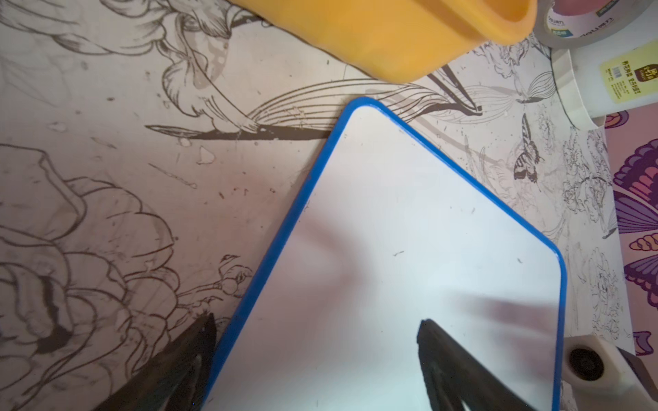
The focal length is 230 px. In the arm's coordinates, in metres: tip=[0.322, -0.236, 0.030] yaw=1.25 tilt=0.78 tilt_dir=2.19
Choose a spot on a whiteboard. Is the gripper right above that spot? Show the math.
Whiteboard: pixel (398, 246)
Going straight down, the gripper lands at: (297, 316)
Error right in the image ~ 0.068 m
Error up in the image ~ 0.030 m
Image right, in the arm's axes = (cos(yaw), sin(yaw)) = (cos(1.25), sin(1.25)) = (0.315, 0.949)
Image up, in the arm's axes = (-sin(yaw), cos(yaw)) = (-0.949, 0.315)
Move = error right * image right + error up * image up = 0.068 * (0.315, 0.949) + 0.030 * (-0.949, 0.315) = (-0.007, 0.074) m
Goal = tip + move = (0.322, -0.236) + (-0.007, 0.074) = (0.315, -0.162) m
Length of the move = sqrt((-0.007)**2 + 0.074**2) = 0.074 m
Lined up (within 0.02 m)? 0.074 >= 0.02, so no
